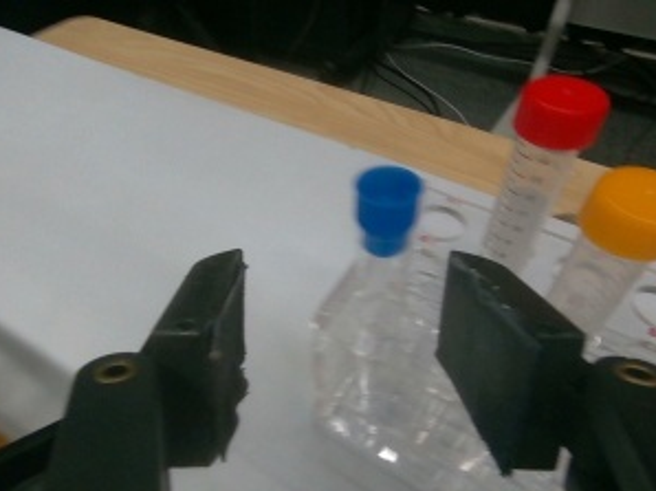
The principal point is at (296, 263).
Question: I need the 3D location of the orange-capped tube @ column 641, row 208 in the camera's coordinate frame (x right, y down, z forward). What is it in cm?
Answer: 7.4, -1.2, 10.2

